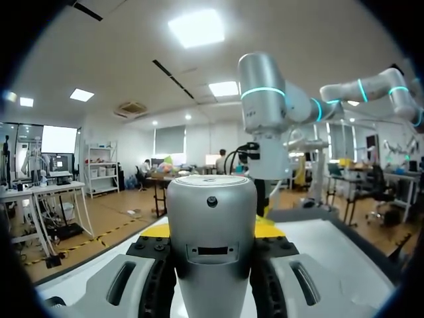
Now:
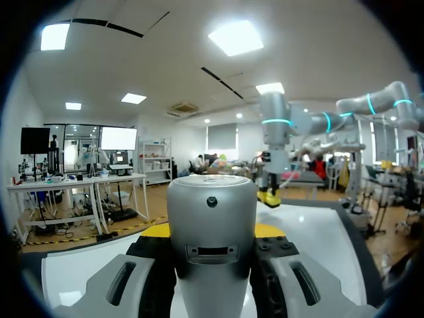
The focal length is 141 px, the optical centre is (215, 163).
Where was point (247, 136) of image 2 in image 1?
[195, 139]
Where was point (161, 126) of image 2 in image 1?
[108, 128]
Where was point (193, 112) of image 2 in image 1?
[140, 113]
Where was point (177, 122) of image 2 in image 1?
[125, 123]
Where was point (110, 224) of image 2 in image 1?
[57, 243]
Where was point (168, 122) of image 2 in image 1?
[115, 124]
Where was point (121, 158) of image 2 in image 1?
[61, 163]
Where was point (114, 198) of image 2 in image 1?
[59, 211]
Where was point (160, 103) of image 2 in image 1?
[108, 101]
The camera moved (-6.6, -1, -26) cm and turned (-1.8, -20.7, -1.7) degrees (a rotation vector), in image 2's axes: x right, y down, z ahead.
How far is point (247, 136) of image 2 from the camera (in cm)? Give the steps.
Match in image 1: (195, 139)
Lens distortion: small
Corrected for the turn = (195, 139) rotated by (1.8, 20.7, 1.7) degrees = (247, 134)
Shift in y = 134 - 136 = -2 px, too small to triangulate
Depth by eye ≈ 522.4 cm
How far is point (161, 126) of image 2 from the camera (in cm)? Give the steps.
Match in image 1: (108, 128)
Lens distortion: too large to triangulate
Depth by eye ≈ 502.6 cm
